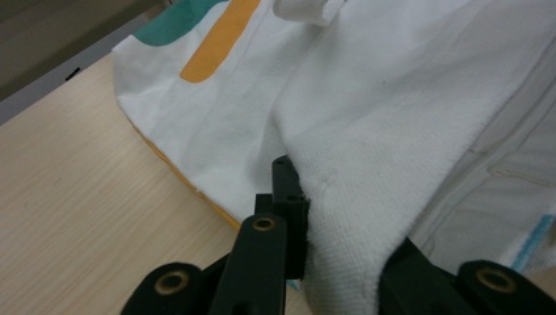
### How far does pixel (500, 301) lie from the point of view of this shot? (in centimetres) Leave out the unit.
5.1

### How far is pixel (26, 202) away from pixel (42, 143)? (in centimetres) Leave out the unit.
8.7

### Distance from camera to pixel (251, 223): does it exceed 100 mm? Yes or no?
No.

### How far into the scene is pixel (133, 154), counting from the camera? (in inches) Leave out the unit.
10.9

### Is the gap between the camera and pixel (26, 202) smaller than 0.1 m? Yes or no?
No.

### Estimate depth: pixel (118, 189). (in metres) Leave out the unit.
0.252

